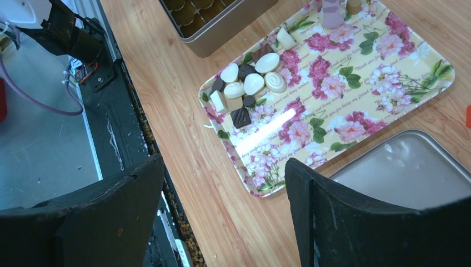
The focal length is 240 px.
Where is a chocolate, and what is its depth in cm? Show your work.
Location: (239, 115)
Edges: (232, 121), (249, 114)
Span in the image = √((249 − 232)² + (121 − 114)²) = 18 px
True span ≈ 2.7 cm
Depth = focal length × true span ÷ span in the image = 240 × 2.7 ÷ 18 = 36.0 cm
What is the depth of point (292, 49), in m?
0.372
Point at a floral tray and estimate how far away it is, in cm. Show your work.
Location: (364, 72)
Edges: (221, 141), (408, 27)
Span in the image = √((408 − 221)² + (141 − 27)²) = 219 px
True span ≈ 29.6 cm
Depth = focal length × true span ÷ span in the image = 240 × 29.6 ÷ 219 = 32.4 cm
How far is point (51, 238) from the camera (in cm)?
5.8
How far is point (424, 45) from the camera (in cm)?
29.5
